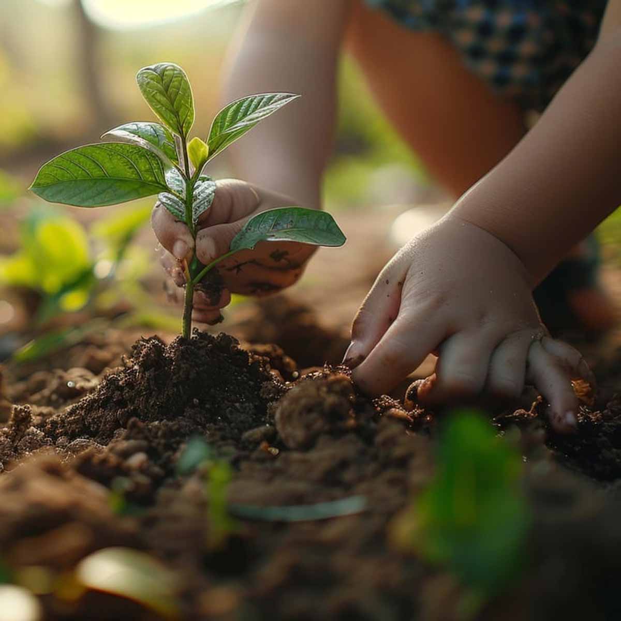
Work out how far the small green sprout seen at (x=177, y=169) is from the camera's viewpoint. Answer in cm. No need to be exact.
43 cm
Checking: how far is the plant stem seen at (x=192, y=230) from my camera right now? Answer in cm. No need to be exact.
43 cm
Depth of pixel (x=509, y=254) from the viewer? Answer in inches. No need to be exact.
18 in
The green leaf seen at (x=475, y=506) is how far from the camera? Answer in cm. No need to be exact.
28 cm
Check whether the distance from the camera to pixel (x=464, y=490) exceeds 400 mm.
no
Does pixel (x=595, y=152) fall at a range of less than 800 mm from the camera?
yes
